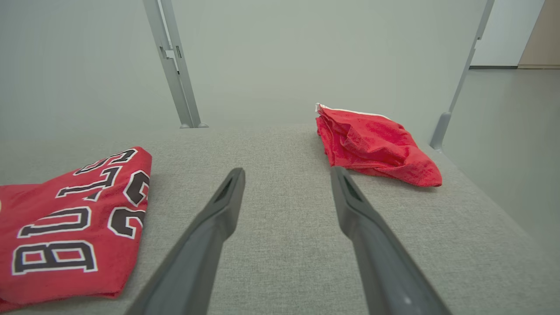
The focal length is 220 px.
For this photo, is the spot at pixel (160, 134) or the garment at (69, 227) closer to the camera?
garment at (69, 227)

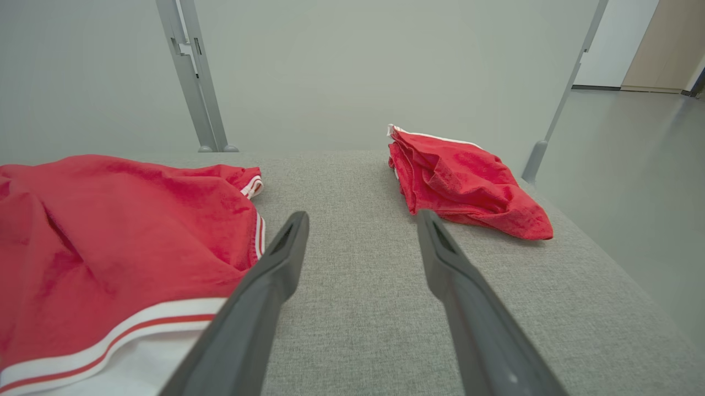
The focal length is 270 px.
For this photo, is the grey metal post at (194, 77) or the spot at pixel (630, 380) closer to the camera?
spot at pixel (630, 380)

